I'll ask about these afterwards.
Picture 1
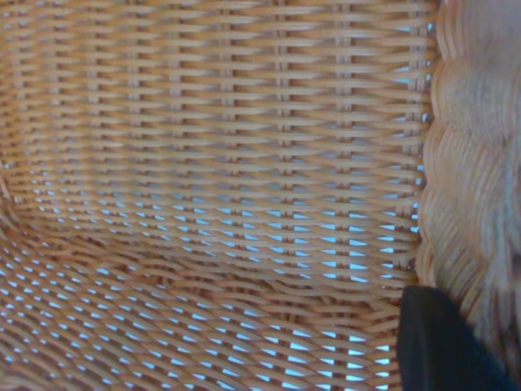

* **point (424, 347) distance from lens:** 9.7 cm
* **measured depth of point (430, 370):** 8.8 cm
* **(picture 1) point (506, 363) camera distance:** 11.1 cm
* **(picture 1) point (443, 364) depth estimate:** 9.0 cm
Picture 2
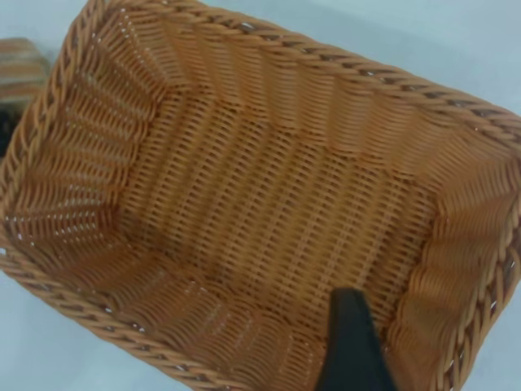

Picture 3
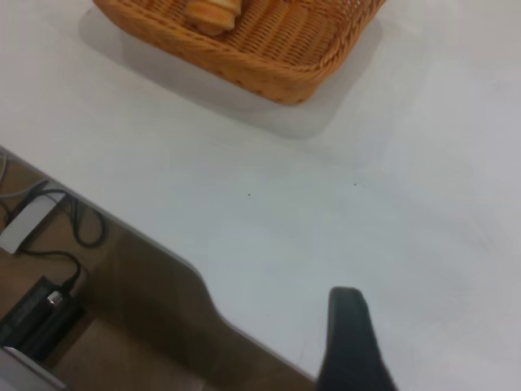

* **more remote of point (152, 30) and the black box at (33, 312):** The black box at (33, 312)
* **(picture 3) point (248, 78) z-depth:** 45.8 cm
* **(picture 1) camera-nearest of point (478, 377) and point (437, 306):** Point (478, 377)
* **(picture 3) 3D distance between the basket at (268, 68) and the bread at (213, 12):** 12.5 cm
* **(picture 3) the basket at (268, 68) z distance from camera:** 41.5 cm
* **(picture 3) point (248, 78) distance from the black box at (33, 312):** 89.3 cm
